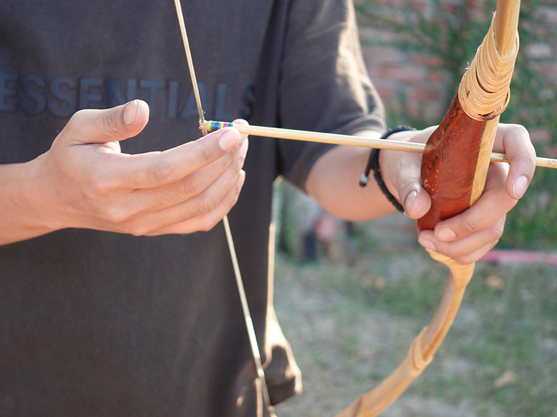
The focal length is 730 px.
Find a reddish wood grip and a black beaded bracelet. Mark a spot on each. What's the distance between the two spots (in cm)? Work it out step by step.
Reddish wood grip: at (450, 165), depth: about 52.8 cm
Black beaded bracelet: at (376, 168), depth: about 59.8 cm
Gap in the image plane: about 4.4 cm
Depth gap = 59.8 - 52.8 = 7.0 cm
Distance = sqrt(gap in the image plane^2 + depth gap^2) = sqrt(4.4^2 + 7.0^2) = 8.3 cm
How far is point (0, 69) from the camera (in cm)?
58.2
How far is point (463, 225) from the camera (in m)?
0.535
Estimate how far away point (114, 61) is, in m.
0.612
